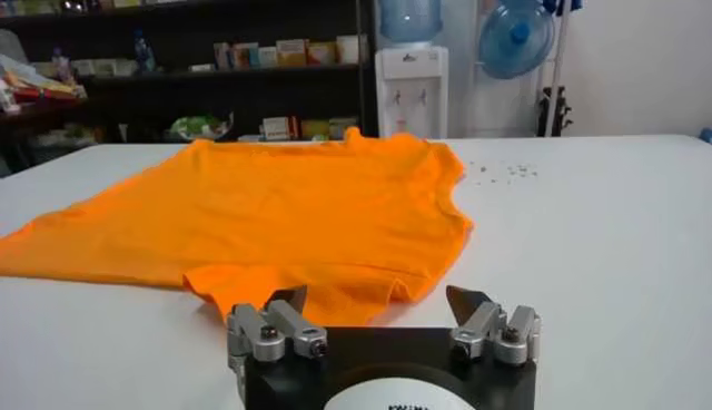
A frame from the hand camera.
* **the shirt @ (278, 211) depth value:** 443 mm
* **far object pixel (302, 113) vs pixel (670, 213):** pixel (302, 113)
* **pixel (354, 54) distance from lens:** 1623 mm
* **less depth (pixel (584, 310) vs pixel (237, 204)):** pixel (584, 310)
* **pixel (383, 225) observed depth:** 394 mm
* **camera range to pixel (267, 201):** 468 mm
